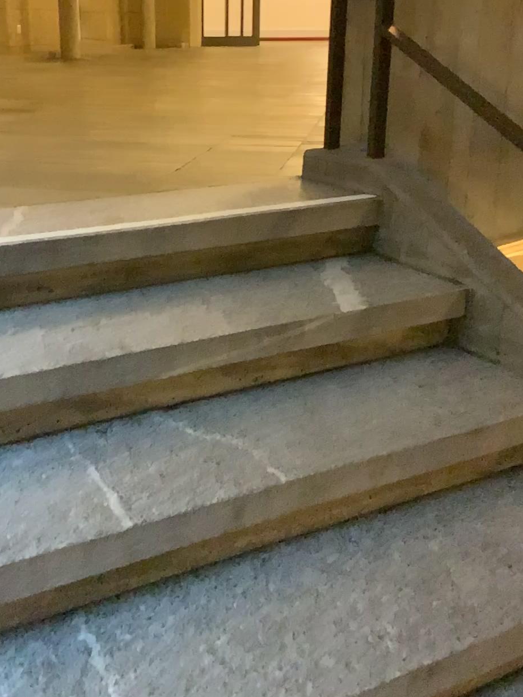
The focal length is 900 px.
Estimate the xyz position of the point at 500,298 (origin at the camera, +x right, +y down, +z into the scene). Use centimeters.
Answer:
(54, -11, 208)

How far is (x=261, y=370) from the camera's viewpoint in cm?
190

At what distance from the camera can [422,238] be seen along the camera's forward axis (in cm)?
221

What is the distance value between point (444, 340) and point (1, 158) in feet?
4.97

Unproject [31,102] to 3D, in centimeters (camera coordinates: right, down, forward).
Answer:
(-105, -113, 403)

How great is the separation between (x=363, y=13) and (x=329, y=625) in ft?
5.86

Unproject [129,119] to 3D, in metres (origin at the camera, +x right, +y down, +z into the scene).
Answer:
(-0.54, -0.93, 3.61)

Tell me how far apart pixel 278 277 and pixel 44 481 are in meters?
0.84

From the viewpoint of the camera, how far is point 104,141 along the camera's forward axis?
3134 millimetres

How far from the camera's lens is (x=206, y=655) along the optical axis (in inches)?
53.6

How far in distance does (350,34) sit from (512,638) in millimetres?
1769

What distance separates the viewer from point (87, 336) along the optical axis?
174 cm

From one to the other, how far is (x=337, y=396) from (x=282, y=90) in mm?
2764

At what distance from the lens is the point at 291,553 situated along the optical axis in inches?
63.7

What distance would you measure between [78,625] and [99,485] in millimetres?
226

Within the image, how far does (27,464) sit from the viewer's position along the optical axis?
1.58 m

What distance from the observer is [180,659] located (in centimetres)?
135

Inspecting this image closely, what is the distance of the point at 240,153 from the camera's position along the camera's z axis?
115 inches
